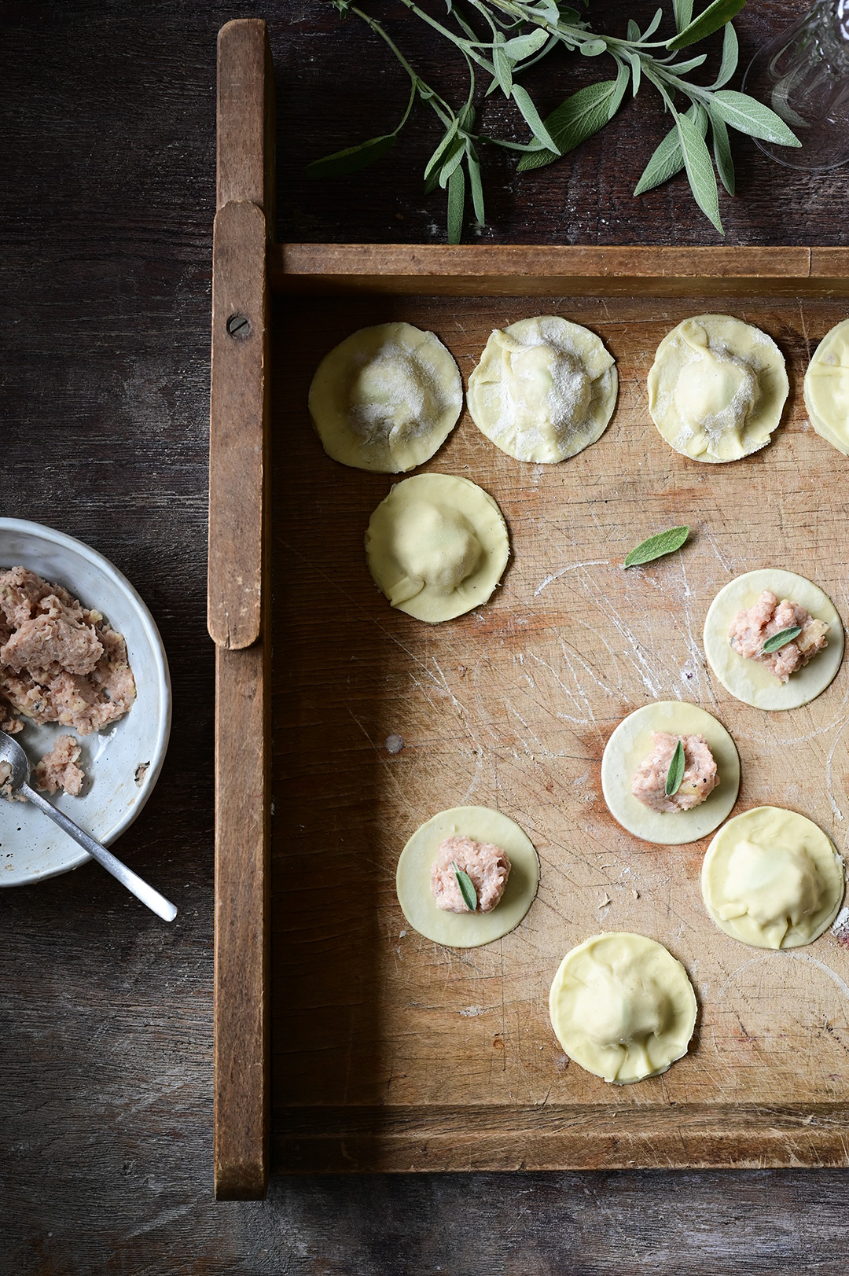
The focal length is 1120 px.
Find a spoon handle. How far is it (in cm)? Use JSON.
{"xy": [104, 858], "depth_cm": 52.8}
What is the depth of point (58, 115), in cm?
58.6
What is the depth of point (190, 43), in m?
0.59
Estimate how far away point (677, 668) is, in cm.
56.8
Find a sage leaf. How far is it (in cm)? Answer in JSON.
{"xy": [700, 170], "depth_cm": 54.1}
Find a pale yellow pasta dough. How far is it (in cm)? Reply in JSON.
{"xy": [386, 398], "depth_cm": 55.7}
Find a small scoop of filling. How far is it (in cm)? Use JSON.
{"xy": [773, 624], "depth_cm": 55.5}
